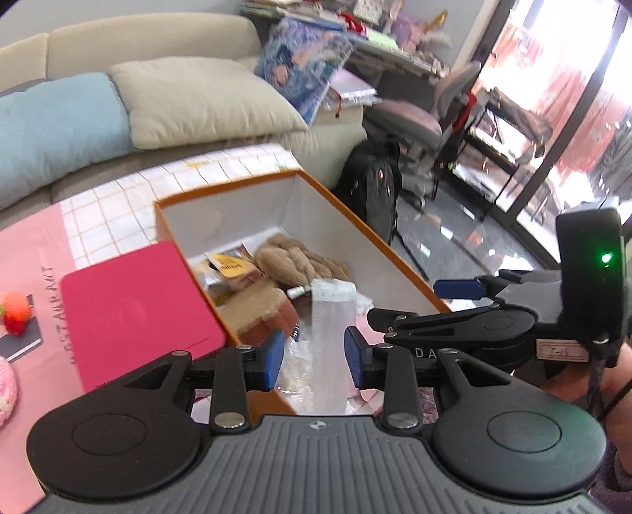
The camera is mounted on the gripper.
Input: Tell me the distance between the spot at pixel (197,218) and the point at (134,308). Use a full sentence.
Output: Measured point to point, the spot at pixel (197,218) and the point at (134,308) are 16.7 centimetres apart.
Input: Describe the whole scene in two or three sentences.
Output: A black gripper with blue-tipped fingers is in front of an open box with white inner walls and orange edges, which holds a jumble of small items. A flat pink-red object lies beside the box on a pink mat, and a hand is visible at the right next to a black device with a green light. Behind them are a pale sofa with cushions, a cluttered desk with an office chair, a black backpack and large glass doors.
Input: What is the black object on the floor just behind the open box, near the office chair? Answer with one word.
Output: Backpack
